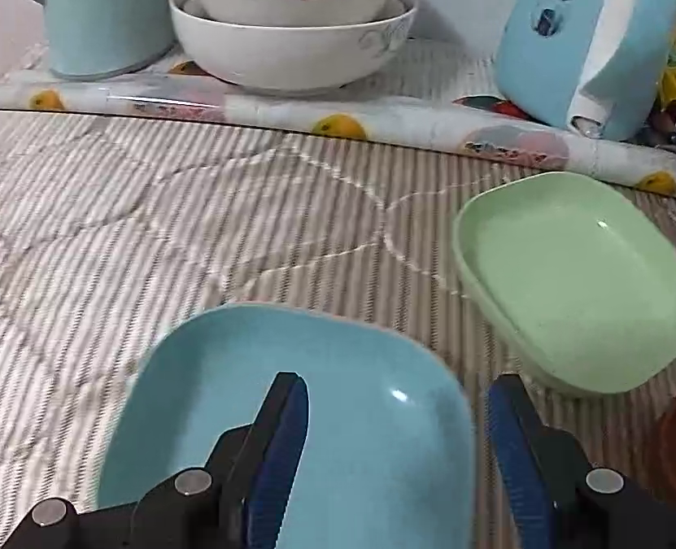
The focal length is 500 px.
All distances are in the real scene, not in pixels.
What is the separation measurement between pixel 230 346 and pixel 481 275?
0.476 feet

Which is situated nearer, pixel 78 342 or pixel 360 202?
pixel 78 342

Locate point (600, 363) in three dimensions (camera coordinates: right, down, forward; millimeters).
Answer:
(143, 50, 246)

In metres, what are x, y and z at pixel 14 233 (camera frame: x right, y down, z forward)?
(-0.216, -0.025, 0.281)

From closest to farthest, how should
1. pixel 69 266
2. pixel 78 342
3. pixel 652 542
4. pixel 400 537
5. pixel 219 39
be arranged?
1. pixel 652 542
2. pixel 400 537
3. pixel 78 342
4. pixel 69 266
5. pixel 219 39

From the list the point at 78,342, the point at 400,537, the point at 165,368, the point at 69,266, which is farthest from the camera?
the point at 69,266

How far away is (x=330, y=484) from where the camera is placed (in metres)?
0.200

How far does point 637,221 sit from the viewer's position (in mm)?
278

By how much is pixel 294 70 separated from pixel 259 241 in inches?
4.66

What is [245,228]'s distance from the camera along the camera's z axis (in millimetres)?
291

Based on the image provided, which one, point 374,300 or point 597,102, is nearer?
point 374,300

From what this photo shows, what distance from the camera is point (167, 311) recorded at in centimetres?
25.5

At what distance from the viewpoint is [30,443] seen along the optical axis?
204 millimetres

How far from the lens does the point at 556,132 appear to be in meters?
0.323

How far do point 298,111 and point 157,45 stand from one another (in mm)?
175

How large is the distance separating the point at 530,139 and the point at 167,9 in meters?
0.327

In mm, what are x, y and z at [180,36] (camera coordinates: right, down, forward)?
(-118, -169, 320)

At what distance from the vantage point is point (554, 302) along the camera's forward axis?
0.269m

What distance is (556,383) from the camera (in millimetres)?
225

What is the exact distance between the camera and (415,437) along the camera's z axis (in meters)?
0.207

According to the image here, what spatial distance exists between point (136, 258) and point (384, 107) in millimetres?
191

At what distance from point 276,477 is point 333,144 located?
279mm
